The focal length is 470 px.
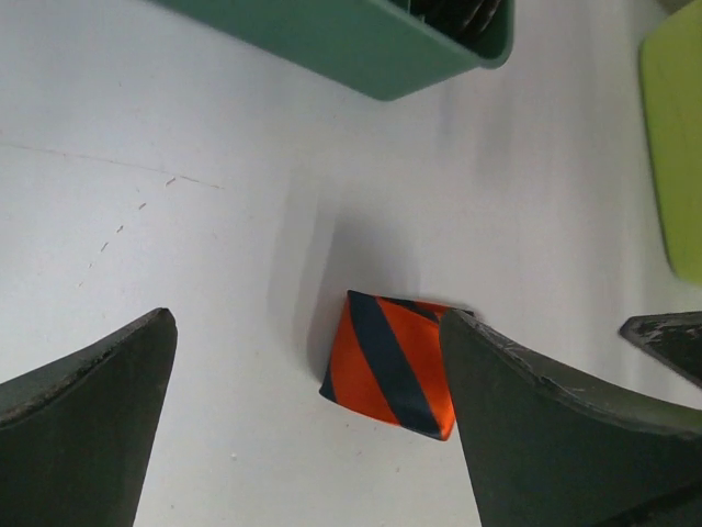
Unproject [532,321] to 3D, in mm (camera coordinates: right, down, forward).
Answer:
(152, 49, 413)

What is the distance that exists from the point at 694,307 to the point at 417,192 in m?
0.500

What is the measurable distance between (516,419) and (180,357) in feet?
0.571

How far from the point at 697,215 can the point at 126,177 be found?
0.578 meters

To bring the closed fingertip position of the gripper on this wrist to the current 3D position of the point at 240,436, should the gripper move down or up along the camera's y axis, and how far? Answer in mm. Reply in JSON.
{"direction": "down", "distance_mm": 73}

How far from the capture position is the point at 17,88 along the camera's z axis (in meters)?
0.190

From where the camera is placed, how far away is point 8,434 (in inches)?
2.52

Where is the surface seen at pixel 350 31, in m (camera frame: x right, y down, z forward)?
(-0.001, -0.116, 0.236)

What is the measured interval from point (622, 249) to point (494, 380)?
0.487 m

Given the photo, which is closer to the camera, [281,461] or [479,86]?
[281,461]

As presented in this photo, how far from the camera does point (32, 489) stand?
0.070 m

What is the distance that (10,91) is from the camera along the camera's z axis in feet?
0.618

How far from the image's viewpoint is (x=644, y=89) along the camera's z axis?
574mm

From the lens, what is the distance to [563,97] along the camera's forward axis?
0.472 meters

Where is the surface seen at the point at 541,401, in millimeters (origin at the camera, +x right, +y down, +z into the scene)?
(34, 25, 88)

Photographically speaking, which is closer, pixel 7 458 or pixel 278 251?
pixel 7 458

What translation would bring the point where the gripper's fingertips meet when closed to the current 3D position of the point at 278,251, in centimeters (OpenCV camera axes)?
(-2.6, -2.5, 11.6)

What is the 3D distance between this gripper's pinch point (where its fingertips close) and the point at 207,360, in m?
0.108

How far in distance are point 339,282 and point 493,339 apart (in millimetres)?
179

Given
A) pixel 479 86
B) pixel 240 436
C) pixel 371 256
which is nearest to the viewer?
pixel 240 436

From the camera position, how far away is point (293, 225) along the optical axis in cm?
27.2

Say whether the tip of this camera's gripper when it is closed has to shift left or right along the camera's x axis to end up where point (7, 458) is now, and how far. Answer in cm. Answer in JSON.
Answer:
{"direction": "left", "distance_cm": 3.5}

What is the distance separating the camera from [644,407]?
0.256 ft

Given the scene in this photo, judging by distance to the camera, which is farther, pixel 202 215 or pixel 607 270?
pixel 607 270

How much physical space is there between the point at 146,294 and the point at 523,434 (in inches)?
7.14

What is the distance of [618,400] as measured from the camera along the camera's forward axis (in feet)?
0.269

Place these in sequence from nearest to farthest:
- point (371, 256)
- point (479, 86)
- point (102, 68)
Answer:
point (102, 68) < point (371, 256) < point (479, 86)
